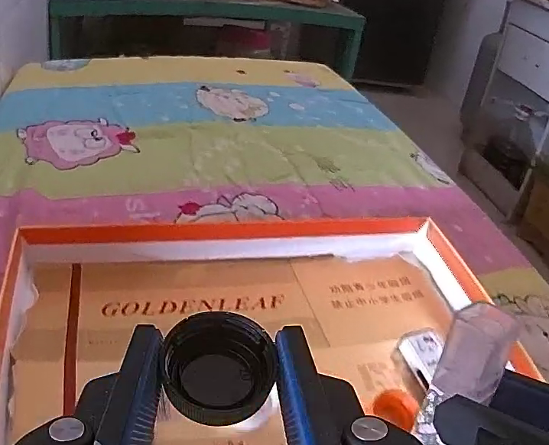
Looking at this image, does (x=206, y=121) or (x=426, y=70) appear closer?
(x=206, y=121)

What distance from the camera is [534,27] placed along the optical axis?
1.27 metres

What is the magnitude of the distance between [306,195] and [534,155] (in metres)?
1.28

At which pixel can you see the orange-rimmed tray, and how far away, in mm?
[232, 230], 314 mm

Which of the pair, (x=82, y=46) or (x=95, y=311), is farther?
(x=82, y=46)

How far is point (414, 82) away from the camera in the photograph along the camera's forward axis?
2405mm

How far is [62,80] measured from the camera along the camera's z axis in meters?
0.56

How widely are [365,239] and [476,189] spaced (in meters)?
1.46

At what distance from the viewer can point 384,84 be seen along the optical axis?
2369mm

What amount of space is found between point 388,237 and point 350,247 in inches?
1.28

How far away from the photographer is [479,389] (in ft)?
0.49

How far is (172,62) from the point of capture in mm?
662

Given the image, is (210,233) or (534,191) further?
(534,191)

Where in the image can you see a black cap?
[218, 366]

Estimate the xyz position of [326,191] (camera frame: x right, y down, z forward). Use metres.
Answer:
(0.048, -0.028, 0.429)

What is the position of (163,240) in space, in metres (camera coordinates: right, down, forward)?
(-0.072, 0.012, 0.301)

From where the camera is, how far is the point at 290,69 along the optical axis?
2.347ft

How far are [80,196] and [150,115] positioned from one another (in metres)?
0.17

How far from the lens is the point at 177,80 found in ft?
1.96
